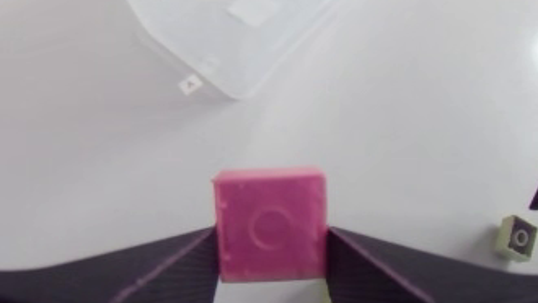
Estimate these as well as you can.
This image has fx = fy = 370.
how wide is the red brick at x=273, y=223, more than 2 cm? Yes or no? Yes
